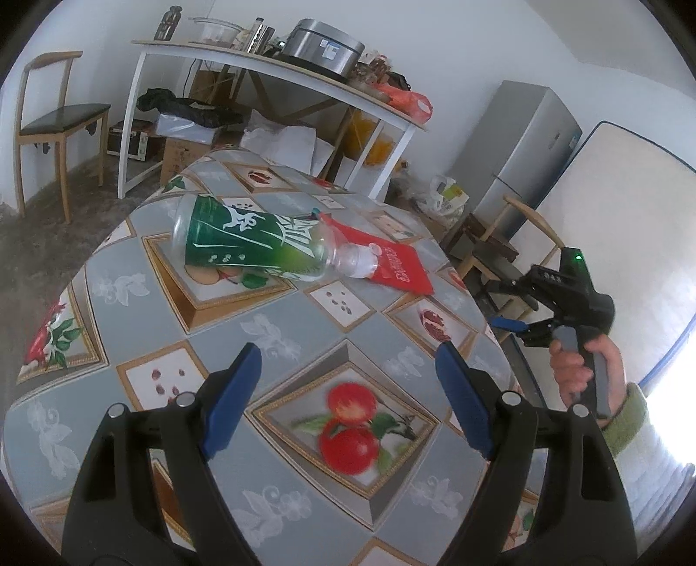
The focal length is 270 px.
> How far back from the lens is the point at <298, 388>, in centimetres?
About 20.1 cm.
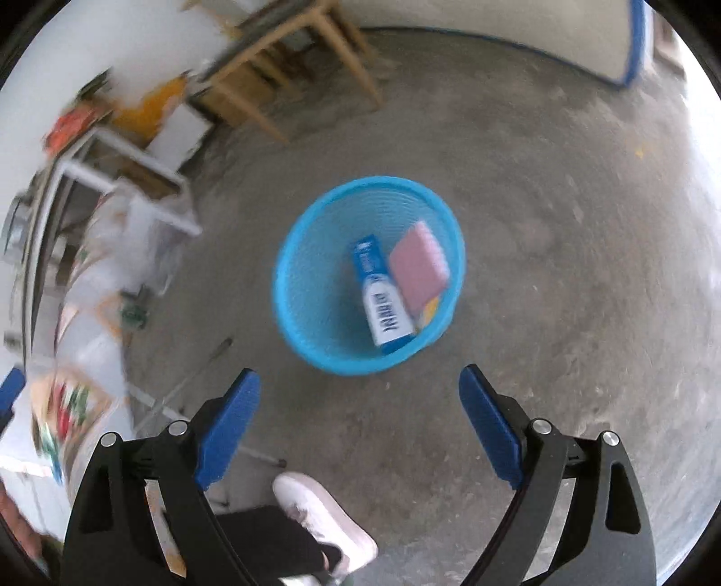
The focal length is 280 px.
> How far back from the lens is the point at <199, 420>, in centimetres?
About 7.3 cm.
